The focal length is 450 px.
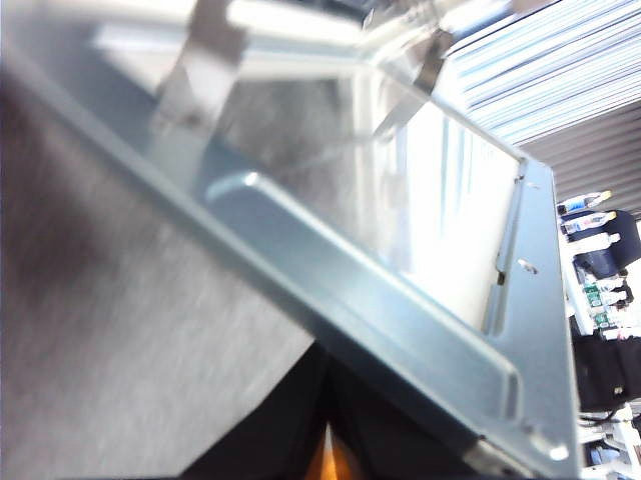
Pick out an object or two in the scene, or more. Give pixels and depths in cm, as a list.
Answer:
- oven door (441, 230): 27.3 cm

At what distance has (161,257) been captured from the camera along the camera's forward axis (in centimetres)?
19.2

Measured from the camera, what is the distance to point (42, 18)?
0.130 metres

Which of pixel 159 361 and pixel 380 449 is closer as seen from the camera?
pixel 380 449

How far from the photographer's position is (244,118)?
26.2 cm

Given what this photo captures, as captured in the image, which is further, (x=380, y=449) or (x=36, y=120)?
(x=36, y=120)

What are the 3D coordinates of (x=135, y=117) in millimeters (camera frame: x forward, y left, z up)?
(113, 48, 31)

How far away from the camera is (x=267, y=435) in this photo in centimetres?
7.7

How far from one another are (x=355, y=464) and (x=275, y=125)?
242 mm

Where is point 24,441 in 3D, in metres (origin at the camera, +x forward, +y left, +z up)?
(0.133, 0.089, -0.059)

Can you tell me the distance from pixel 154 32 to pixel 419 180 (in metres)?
0.197

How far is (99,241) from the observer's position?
0.558 feet

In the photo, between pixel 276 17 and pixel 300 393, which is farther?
pixel 276 17

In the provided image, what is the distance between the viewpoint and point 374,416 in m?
0.080

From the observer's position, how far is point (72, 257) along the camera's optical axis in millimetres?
160

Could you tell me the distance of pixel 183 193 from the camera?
100mm

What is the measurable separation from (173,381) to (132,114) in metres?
0.113
